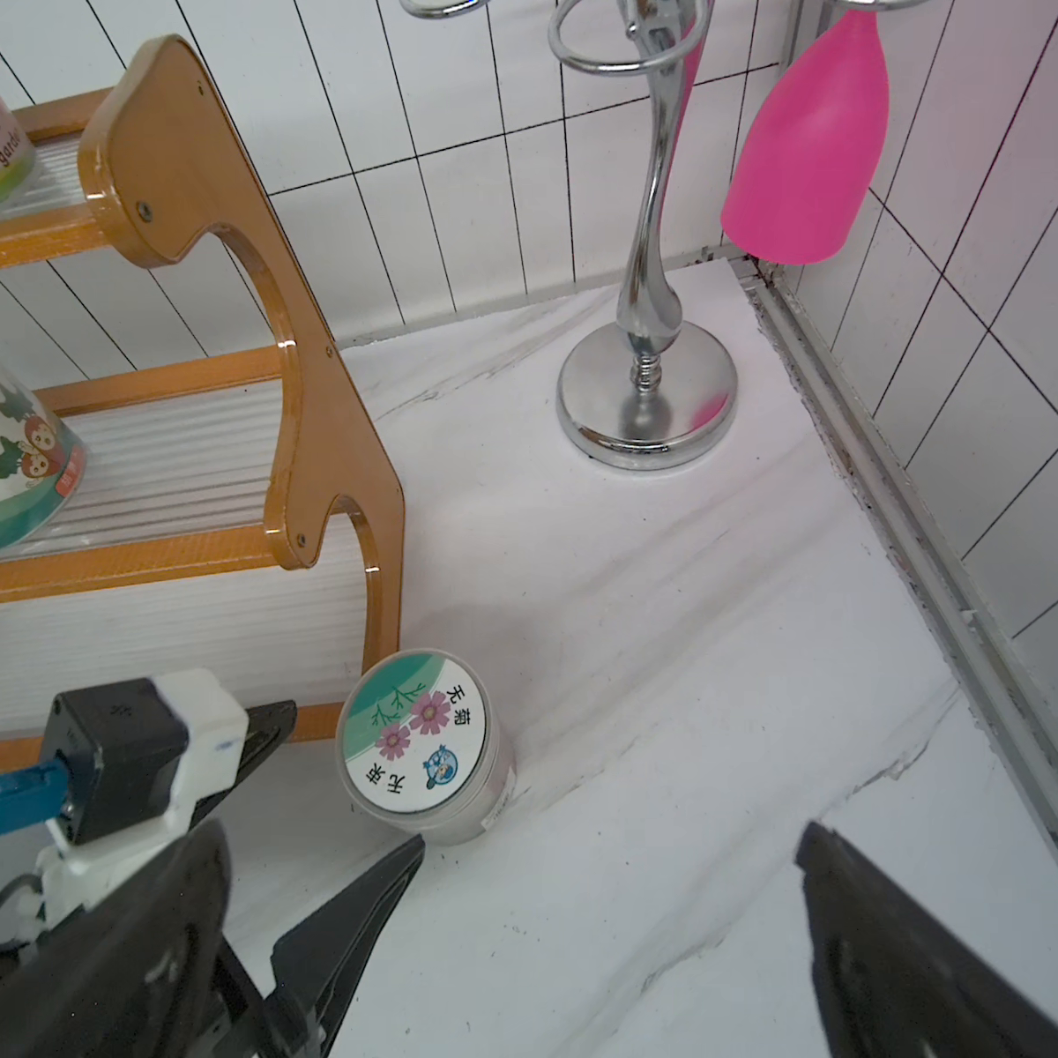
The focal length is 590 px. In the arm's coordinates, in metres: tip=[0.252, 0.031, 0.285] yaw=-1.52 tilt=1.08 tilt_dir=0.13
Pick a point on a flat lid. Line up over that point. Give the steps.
Flat lid: pixel (417, 734)
Going straight down, the gripper lands at: (585, 945)
Error right in the image ≈ -0.077 m
Error up in the image ≈ 0.082 m
Image right, in the arm's axes = (cos(yaw), sin(yaw)) = (cos(-1.52), sin(-1.52)) = (0.051, -0.999)
Image up, in the arm's axes = (-sin(yaw), cos(yaw)) = (0.999, 0.051)
Move = error right × image right + error up × image up = -0.077 × (0.051, -0.999) + 0.082 × (0.999, 0.051) = (0.078, 0.081) m
Target = tip + move = (0.252, 0.031) + (0.078, 0.081) = (0.330, 0.112) m
Distance to move = √(0.078² + 0.081²) = 0.112 m
Already lined up (within 0.02 m)? 0.112 ≥ 0.02, so no
